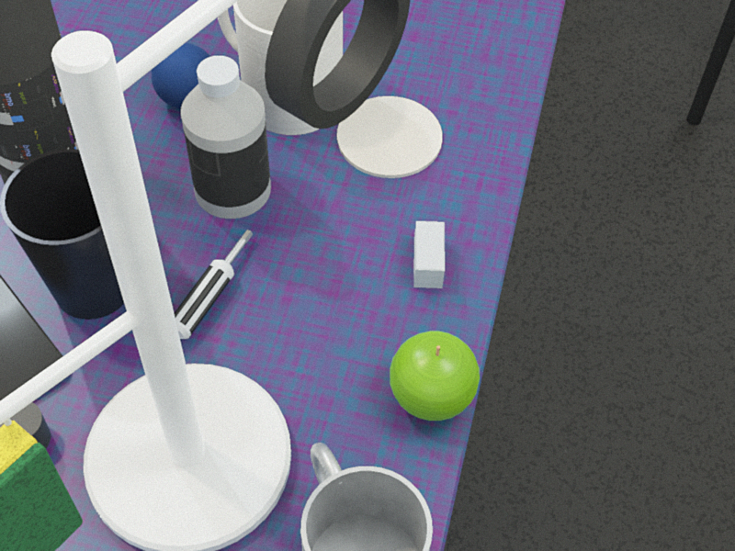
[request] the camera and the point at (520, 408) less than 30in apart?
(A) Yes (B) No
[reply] B
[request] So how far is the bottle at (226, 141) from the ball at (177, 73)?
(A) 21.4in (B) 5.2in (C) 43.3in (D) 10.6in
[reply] B
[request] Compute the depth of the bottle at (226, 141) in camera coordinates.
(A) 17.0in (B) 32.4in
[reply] B
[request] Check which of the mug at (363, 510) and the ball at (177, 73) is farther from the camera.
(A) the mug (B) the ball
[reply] B
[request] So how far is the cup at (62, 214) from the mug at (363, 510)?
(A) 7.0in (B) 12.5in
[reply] B
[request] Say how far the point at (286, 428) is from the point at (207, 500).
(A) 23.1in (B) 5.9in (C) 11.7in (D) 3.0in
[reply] D
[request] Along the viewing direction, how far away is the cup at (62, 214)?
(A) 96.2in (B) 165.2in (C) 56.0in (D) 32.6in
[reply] D
